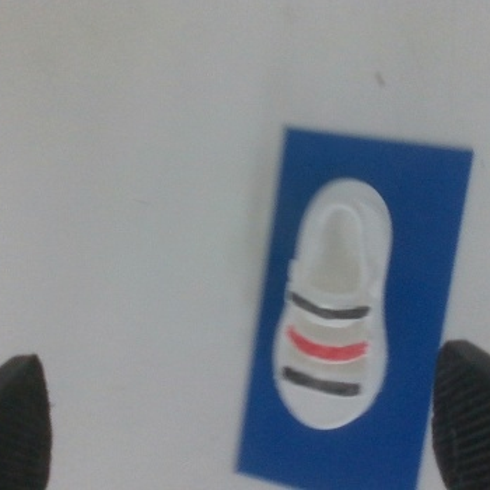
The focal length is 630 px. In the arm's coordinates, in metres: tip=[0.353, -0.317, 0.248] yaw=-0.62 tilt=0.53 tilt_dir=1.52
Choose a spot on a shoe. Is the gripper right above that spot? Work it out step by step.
Shoe: at (333, 308)
Spot straight below the gripper: (366, 315)
Offset right in the image ≈ -0.014 m
Offset up in the image ≈ 0.005 m
Image right, in the arm's axes = (cos(yaw), sin(yaw)) = (cos(-0.62), sin(-0.62)) = (0.814, -0.581)
Image up, in the arm's axes = (-sin(yaw), cos(yaw)) = (0.581, 0.814)
Move = offset right · image right + offset up · image up = -0.014 · (0.814, -0.581) + 0.005 · (0.581, 0.814) = (-0.008, 0.012) m
New position = tip + move = (0.353, -0.317) + (-0.008, 0.012) = (0.345, -0.305) m
Distance to move = √((-0.008)² + 0.012²) = 0.014 m
Lined up (within 0.02 m)? 0.014 < 0.02, so yes
